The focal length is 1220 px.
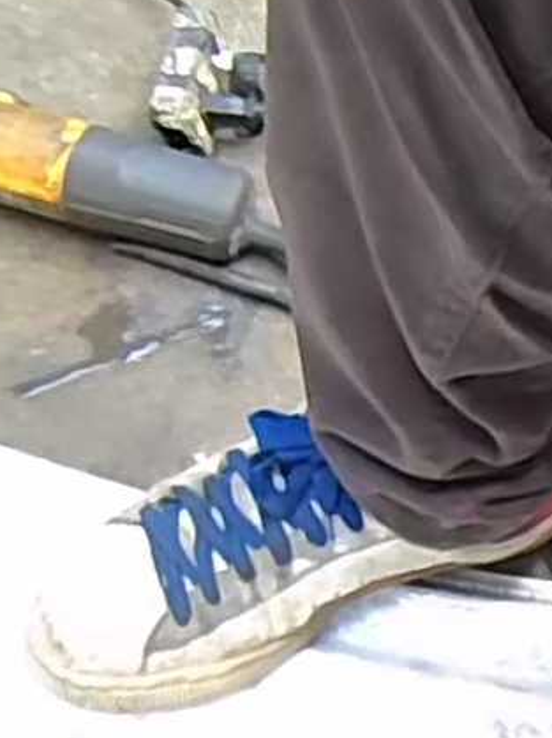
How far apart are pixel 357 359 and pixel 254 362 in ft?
0.87

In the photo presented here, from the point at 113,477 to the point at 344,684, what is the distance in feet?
0.58

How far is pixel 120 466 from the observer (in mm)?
679

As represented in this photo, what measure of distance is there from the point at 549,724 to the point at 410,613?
8.4 cm

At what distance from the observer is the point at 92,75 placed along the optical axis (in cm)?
81.7

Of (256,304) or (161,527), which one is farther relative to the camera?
(256,304)

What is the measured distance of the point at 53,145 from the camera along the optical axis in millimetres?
708

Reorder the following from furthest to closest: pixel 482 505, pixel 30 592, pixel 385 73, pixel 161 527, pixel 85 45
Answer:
1. pixel 85 45
2. pixel 30 592
3. pixel 161 527
4. pixel 482 505
5. pixel 385 73

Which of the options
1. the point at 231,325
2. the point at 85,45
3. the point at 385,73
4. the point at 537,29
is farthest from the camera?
the point at 85,45

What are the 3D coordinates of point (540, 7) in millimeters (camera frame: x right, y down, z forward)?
(58, -79, 263)

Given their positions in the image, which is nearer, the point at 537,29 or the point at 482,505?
the point at 537,29

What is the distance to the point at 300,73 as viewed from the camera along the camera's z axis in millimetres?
348

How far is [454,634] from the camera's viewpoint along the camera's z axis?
0.59 meters

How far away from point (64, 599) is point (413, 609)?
0.18 meters

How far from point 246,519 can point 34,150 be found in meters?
0.28

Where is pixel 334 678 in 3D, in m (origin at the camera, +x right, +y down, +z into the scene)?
(0.027, 0.144, 0.584)

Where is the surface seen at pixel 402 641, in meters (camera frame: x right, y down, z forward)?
(0.061, 0.129, 0.595)

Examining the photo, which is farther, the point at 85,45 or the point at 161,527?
the point at 85,45

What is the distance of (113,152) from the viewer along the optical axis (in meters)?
0.70

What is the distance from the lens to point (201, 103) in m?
0.74

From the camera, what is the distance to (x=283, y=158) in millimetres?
389

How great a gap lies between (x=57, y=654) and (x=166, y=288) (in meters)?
0.25

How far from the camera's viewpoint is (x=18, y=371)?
717mm
